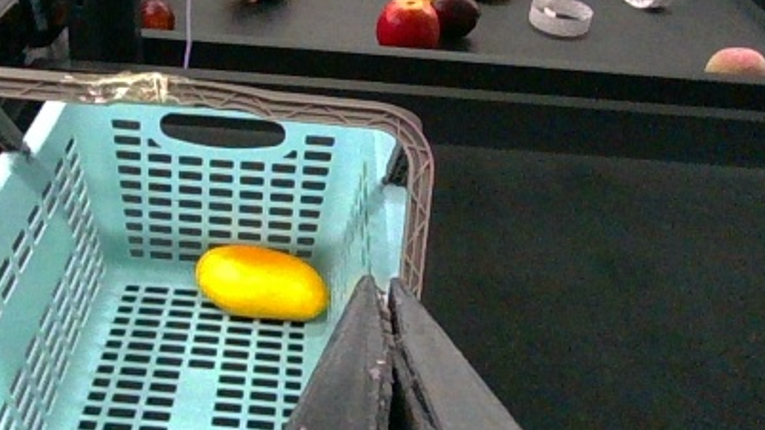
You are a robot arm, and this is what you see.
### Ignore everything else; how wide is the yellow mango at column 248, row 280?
6.1 cm.

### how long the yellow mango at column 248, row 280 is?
11.8 cm.

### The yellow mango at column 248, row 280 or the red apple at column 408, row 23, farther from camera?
The red apple.

